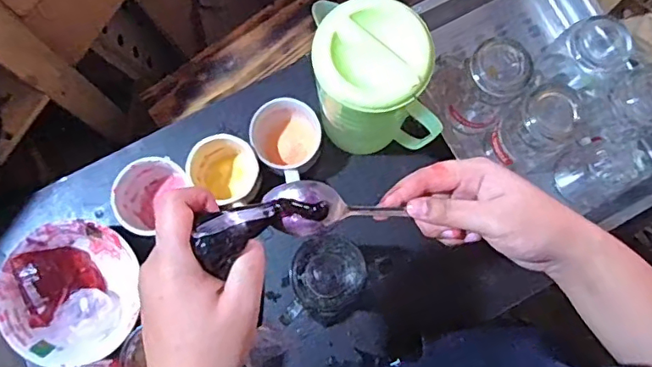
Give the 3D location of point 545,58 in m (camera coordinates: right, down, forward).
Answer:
(0.273, -0.156, 0.662)

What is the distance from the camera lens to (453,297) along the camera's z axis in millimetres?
640

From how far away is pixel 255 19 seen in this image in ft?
2.740

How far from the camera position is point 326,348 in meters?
0.628

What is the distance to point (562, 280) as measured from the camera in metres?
0.378

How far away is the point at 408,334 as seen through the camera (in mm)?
635

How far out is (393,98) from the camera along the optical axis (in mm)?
483

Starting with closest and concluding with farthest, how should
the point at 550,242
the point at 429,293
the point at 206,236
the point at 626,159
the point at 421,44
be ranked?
1. the point at 206,236
2. the point at 550,242
3. the point at 421,44
4. the point at 626,159
5. the point at 429,293

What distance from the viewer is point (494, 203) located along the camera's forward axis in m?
0.348

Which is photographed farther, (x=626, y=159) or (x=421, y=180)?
(x=626, y=159)

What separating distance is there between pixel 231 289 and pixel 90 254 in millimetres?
378

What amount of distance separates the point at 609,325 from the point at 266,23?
64.0 cm

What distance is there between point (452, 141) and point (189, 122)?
32.4 cm

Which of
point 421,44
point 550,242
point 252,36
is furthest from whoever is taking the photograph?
point 252,36

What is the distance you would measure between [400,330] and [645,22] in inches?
21.19

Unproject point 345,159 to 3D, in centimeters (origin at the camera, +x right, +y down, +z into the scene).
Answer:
(2.4, -2.9, 66.7)

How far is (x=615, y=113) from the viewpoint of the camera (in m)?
0.580

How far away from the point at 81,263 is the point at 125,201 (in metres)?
0.087

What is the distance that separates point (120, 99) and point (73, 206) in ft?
1.027

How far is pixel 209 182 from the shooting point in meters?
0.634

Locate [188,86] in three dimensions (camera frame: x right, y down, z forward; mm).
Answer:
(-202, -142, 800)

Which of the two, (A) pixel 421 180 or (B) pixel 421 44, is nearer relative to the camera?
(A) pixel 421 180
